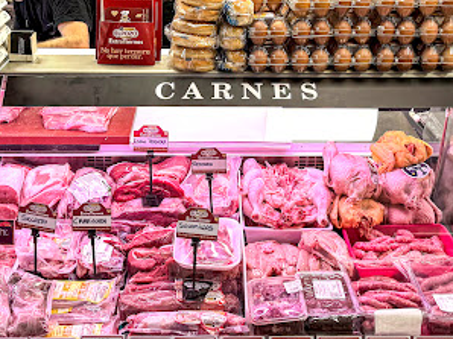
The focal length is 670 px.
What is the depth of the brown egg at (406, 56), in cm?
229.5
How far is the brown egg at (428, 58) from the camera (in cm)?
230.3
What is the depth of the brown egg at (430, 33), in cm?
227.1
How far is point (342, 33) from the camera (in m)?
2.264
